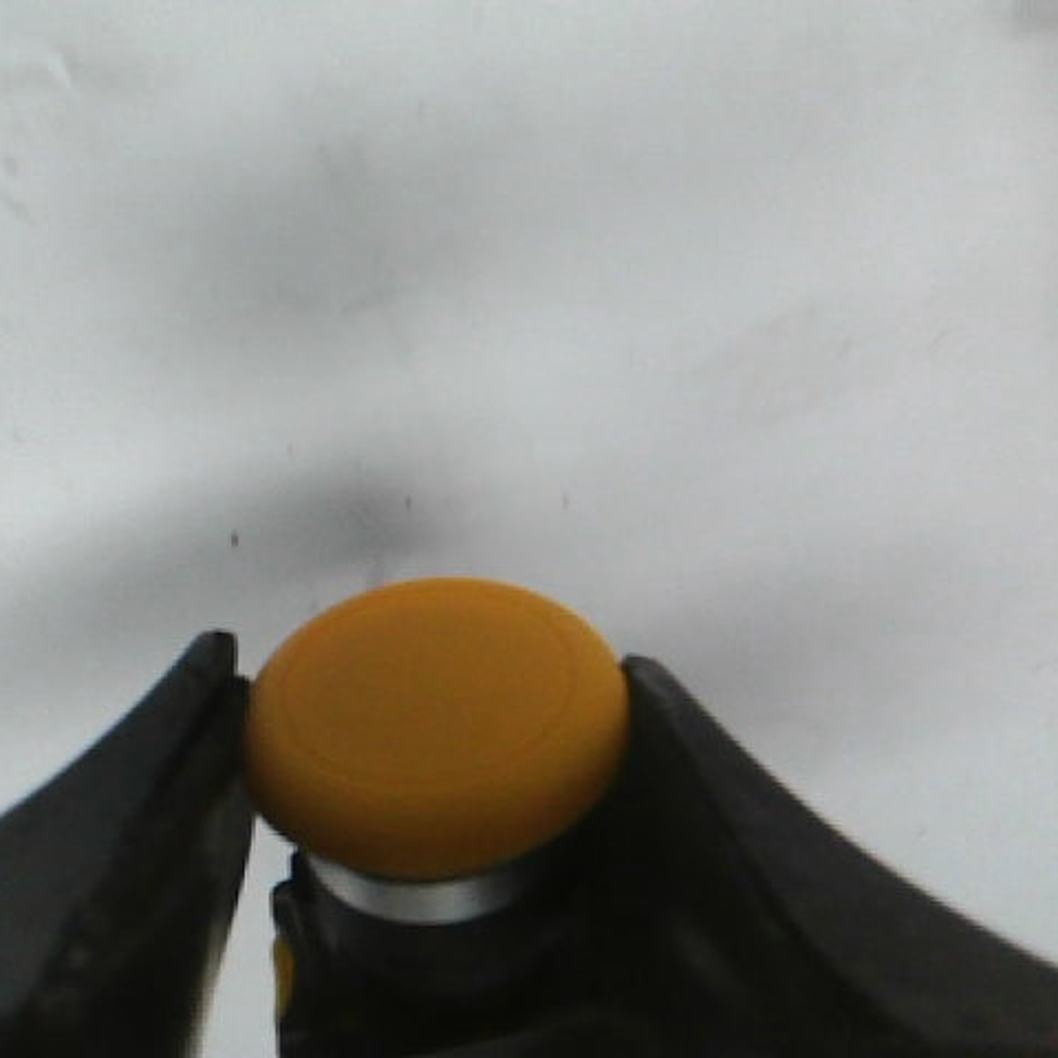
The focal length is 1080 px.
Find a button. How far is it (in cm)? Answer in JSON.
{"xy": [439, 726], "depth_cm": 10.5}
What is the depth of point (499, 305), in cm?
19.7
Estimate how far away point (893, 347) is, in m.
0.207
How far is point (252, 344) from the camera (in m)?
0.192
